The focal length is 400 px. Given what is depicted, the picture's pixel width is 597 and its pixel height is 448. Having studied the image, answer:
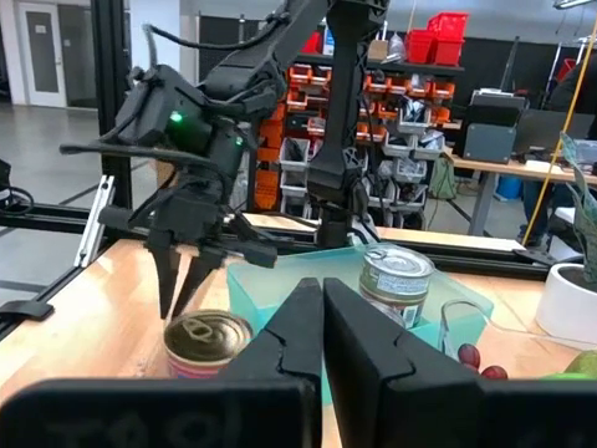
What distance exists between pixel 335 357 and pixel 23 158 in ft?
14.685

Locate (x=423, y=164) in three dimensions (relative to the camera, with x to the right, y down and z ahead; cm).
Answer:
(64.8, -30.7, 212.4)

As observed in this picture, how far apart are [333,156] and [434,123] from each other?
65.43 inches

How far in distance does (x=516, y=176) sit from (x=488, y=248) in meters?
1.453

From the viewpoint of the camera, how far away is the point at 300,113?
2177 millimetres

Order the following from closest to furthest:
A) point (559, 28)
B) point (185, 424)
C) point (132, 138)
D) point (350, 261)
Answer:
1. point (185, 424)
2. point (132, 138)
3. point (350, 261)
4. point (559, 28)

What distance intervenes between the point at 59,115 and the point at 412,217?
5002mm

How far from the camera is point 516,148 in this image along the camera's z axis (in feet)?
6.946

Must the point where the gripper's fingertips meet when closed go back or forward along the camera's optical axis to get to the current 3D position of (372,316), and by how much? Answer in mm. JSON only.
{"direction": "back", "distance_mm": 30}

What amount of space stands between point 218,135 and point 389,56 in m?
1.859

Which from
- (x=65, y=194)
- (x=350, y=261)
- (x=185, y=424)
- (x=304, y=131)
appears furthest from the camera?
(x=65, y=194)

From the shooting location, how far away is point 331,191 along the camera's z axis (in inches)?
24.39

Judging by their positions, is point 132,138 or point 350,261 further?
point 350,261

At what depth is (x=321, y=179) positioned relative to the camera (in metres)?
0.613

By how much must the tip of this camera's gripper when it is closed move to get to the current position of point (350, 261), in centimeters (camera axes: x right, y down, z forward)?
(6.5, 3.3, 44.8)

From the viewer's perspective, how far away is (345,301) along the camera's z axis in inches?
3.46

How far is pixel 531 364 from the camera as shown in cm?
45.2

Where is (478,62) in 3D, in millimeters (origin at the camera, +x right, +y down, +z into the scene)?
(1867, -1678, 4260)

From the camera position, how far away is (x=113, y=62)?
0.572 m

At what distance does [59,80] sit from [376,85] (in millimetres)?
4514

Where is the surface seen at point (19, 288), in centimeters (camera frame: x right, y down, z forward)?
(-140.6, 32.3, 194.4)

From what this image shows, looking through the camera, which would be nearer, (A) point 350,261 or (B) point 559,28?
(A) point 350,261

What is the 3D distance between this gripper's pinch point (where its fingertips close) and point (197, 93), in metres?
0.323

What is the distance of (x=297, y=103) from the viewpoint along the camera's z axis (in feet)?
6.979

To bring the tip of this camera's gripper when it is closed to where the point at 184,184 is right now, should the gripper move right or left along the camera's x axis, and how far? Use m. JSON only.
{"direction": "left", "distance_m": 0.111}

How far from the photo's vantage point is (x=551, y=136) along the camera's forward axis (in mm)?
2077

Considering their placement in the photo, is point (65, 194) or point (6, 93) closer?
point (65, 194)
